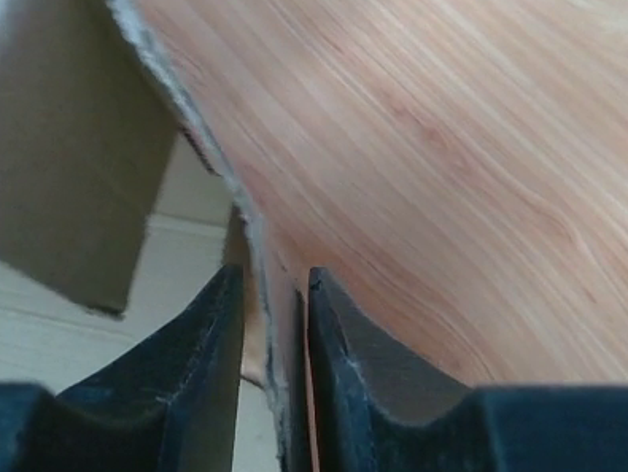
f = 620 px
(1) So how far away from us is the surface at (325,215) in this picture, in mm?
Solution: I'd estimate 274 millimeters.
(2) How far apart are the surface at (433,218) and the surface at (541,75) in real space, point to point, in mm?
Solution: 82 millimeters
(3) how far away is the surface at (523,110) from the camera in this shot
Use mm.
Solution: Looks like 274 millimeters.
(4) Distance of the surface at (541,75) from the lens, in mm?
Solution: Approximately 276 millimeters.
